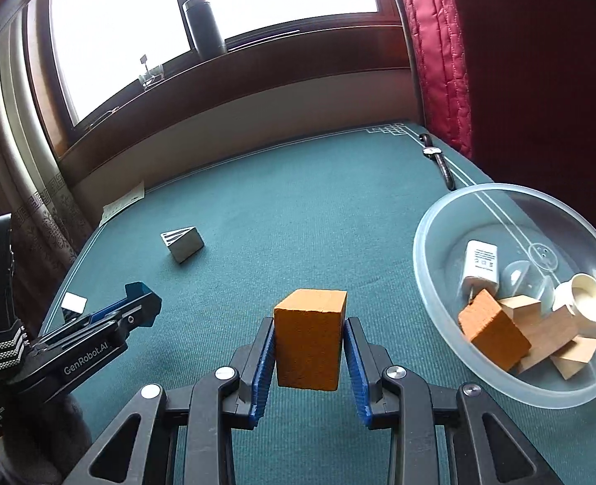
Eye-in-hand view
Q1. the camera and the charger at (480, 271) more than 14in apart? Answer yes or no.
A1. No.

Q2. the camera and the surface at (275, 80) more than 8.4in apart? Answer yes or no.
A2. Yes.

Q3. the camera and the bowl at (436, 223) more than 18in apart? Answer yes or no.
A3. No.

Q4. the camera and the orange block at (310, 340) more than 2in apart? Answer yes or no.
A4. Yes.

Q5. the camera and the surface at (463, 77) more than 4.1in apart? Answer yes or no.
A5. Yes.

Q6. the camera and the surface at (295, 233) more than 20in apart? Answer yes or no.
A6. No.

